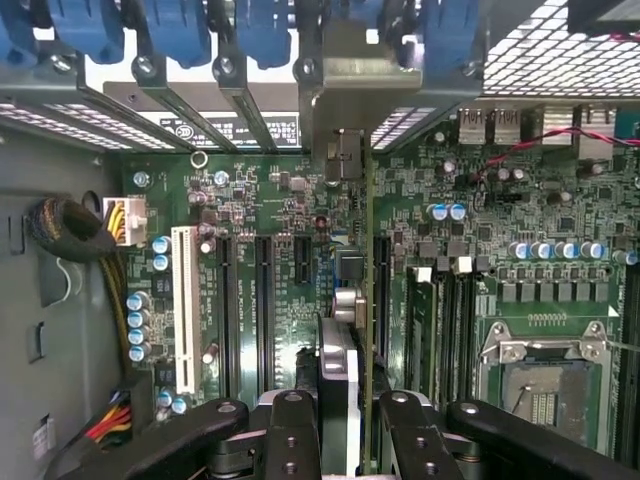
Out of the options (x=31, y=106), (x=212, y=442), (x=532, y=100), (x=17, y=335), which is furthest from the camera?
(x=532, y=100)

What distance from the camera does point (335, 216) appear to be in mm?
210

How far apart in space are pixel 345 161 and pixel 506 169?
0.111 m

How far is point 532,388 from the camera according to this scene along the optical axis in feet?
0.719

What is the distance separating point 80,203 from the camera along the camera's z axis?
179mm

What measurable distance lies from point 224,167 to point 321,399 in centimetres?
13.5

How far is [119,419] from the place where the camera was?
18.6 centimetres

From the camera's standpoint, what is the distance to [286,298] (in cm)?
21.3

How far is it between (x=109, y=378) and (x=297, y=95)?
17.7cm

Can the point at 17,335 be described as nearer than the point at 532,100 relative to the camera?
Yes

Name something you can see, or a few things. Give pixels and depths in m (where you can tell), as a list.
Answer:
- motherboard (271, 210): 0.209 m
- gpu (366, 300)

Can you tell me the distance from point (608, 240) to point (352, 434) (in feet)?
0.620

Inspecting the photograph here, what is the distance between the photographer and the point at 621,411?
222mm

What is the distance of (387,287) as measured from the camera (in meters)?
0.206

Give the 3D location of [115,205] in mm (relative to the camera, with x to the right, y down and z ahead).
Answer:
(-95, -18, 182)

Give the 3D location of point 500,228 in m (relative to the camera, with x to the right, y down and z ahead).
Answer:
(0.099, -0.009, 0.213)

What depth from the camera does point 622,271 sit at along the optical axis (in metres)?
0.217

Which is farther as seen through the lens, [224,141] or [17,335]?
[224,141]
